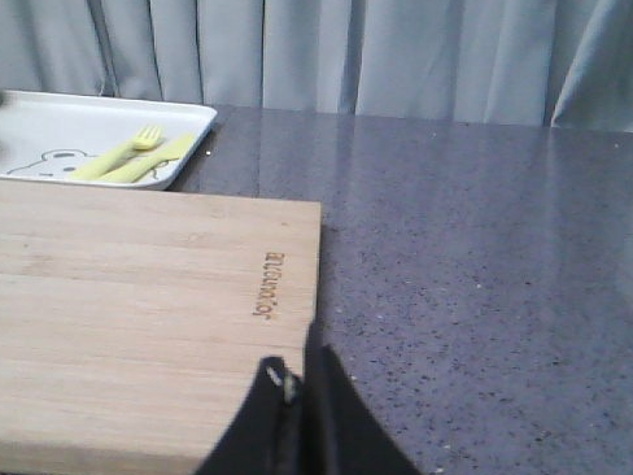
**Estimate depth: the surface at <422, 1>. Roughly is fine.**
0.70 metres

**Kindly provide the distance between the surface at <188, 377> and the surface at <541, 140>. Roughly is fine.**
0.56 metres

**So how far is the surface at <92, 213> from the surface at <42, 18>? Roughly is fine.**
0.46 metres

